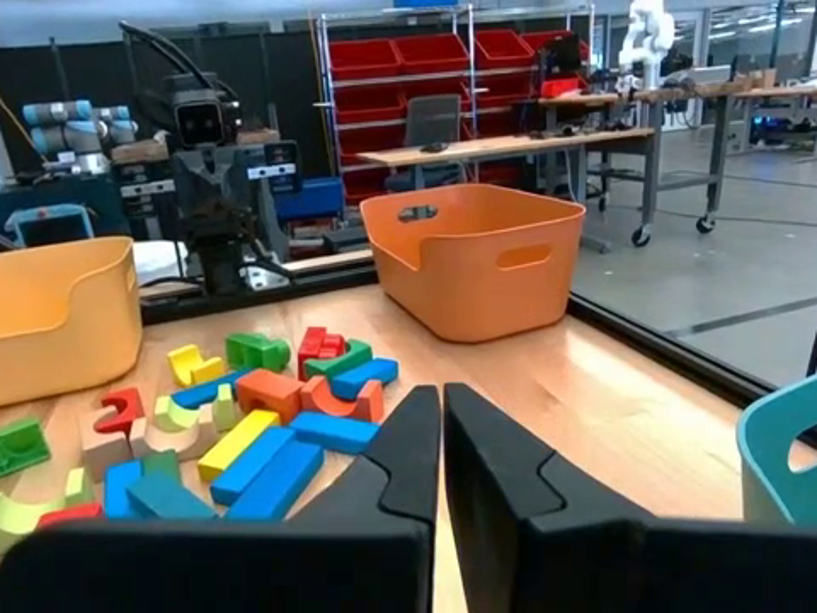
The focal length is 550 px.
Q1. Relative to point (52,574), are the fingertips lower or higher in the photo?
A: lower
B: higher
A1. B

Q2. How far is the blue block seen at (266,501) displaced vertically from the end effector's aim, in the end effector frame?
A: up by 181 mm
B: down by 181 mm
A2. B

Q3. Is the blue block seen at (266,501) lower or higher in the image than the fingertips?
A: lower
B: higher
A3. A

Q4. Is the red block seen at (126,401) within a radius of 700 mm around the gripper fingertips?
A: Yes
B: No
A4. A

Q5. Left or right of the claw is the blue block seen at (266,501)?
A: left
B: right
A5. A

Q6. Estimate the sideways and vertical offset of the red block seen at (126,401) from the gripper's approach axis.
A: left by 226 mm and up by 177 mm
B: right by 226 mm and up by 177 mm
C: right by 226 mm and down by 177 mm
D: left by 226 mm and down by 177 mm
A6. D

